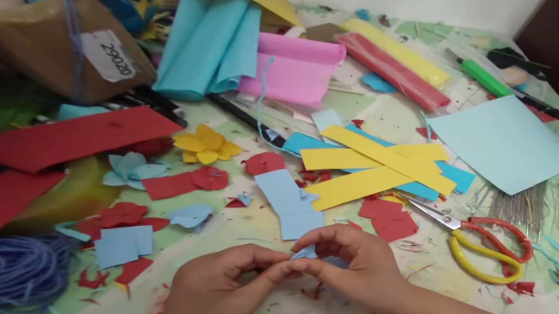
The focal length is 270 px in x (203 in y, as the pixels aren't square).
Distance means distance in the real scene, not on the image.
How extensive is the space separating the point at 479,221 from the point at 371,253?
194 millimetres

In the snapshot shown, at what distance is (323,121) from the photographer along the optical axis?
0.423m

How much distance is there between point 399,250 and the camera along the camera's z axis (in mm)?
268

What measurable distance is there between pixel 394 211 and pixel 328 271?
15.0 centimetres

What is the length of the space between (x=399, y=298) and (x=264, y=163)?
25.0 centimetres

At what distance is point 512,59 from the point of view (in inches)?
21.52

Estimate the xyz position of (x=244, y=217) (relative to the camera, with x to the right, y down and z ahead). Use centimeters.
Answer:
(-3.9, 9.0, 32.6)

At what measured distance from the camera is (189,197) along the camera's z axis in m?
0.351

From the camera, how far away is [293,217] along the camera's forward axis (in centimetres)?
31.3

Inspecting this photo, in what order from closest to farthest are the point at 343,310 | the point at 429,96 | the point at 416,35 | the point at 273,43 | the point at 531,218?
the point at 343,310
the point at 531,218
the point at 429,96
the point at 273,43
the point at 416,35

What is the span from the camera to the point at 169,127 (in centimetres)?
40.0

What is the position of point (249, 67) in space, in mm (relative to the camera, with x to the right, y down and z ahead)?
(-30, -153, 457)

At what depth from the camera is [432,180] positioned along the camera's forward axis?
0.331m

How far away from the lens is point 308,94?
428 mm

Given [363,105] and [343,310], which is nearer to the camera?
[343,310]

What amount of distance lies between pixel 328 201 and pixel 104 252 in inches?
8.73

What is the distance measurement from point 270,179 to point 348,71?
12.97 inches

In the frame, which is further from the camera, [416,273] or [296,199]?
[296,199]

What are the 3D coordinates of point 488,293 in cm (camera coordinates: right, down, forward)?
(22.3, 19.8, 21.5)

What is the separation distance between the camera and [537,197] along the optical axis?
0.302 meters

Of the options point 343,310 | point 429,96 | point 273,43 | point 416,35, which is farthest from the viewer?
point 416,35

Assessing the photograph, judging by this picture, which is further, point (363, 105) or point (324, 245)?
point (363, 105)

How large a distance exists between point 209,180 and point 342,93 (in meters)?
0.284
